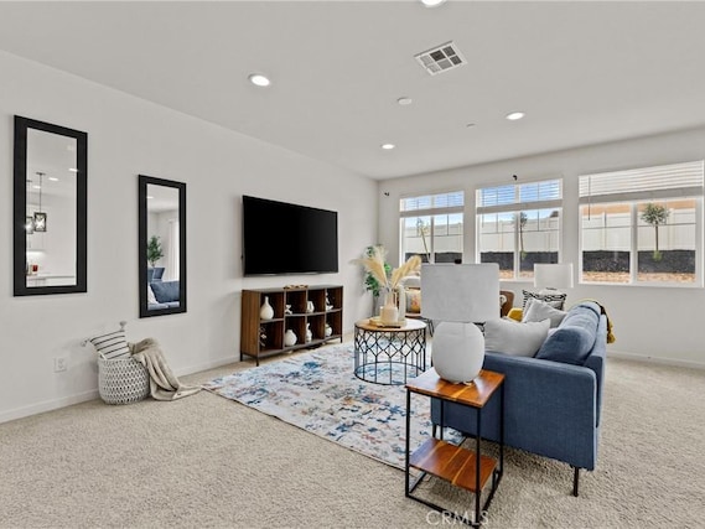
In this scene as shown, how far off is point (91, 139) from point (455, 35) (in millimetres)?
3004

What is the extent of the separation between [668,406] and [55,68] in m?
5.57

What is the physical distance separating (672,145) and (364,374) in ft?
14.3

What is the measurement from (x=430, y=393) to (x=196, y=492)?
1.28 m

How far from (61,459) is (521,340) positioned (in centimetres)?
277

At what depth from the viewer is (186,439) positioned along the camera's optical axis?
2.40 meters

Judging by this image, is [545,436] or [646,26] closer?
[545,436]

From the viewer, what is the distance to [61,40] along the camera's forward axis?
255 centimetres

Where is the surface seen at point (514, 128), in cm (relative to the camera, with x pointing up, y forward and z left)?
(151, 391, -181)

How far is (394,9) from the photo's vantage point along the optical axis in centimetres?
210

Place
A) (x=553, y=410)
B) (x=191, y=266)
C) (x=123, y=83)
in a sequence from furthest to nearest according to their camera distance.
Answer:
1. (x=191, y=266)
2. (x=123, y=83)
3. (x=553, y=410)

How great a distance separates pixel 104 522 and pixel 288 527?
32.4 inches

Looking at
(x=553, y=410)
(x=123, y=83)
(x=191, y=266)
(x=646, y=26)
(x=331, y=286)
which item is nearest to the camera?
(x=553, y=410)

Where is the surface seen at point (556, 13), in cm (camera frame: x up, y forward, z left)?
(150, 209, -122)

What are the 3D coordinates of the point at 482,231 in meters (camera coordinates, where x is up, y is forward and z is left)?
(0.52, 5.48, -2.03)

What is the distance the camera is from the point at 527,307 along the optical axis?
382 cm

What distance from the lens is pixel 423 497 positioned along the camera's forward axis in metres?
1.75

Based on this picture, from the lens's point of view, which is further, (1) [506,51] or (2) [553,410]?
(1) [506,51]

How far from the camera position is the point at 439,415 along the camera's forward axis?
2.15 meters

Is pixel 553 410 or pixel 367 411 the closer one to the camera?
pixel 553 410

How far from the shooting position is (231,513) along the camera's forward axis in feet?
5.54

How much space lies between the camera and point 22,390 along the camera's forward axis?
110 inches

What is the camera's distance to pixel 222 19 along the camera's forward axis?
7.44 feet
